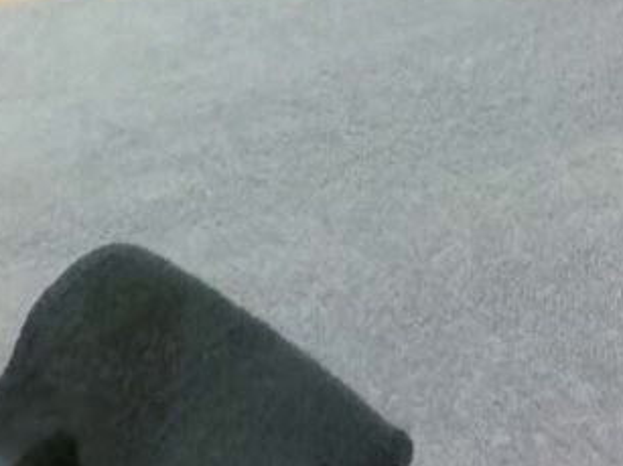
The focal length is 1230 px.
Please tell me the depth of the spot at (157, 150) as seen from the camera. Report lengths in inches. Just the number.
23.9

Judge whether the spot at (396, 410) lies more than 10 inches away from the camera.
Yes

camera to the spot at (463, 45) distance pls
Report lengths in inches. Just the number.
24.5

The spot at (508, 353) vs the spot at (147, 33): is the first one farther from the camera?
No

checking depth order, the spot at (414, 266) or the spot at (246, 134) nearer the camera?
spot at (414, 266)

